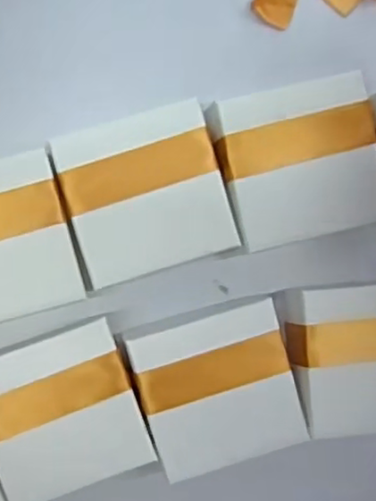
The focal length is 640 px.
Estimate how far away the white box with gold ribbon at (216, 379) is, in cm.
30.4
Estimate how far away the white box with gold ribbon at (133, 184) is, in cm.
29.5
